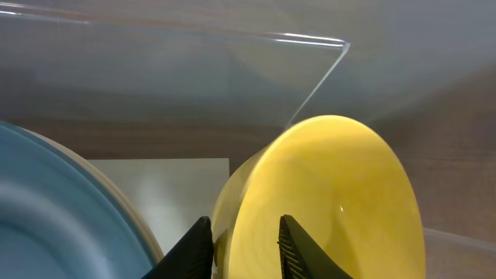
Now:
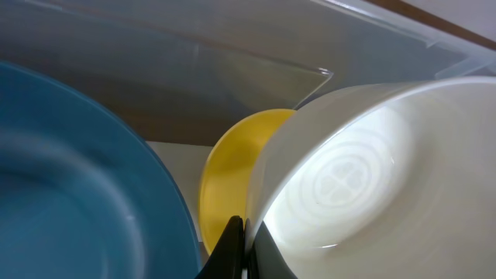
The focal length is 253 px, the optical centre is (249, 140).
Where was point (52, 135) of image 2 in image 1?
out of view
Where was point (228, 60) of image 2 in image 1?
[227, 52]
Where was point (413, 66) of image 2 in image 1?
[475, 24]
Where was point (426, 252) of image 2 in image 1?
out of view
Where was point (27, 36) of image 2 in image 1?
out of view
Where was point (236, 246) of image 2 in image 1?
on the gripper
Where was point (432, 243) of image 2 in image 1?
out of view
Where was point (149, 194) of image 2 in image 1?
[115, 235]
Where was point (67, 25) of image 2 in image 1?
[41, 40]
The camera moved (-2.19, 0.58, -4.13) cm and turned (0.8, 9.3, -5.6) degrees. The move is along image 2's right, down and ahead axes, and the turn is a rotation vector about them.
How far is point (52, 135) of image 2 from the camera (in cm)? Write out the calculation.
Match in image 1: out of view, so can't triangulate
Depth ≈ 12.4 cm
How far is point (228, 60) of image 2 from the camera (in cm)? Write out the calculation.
Match in image 1: (227, 52)
Lens distortion: small
Without the rotation = (227, 52) rotated by (-0.8, -9.3, 5.6) degrees = (194, 50)
Parallax in x = 194 - 228 = -34 px
Pixels from centre = 194 - 249 = -55 px
Depth = (focal length × move right - pixels from centre × move ahead) / parallax = (253 × (-2.19) - (-55) × (-4.13)) / (-34) = (-554.07 - 227.15) / (-34) = -781.22 / (-34) = 23.0 cm
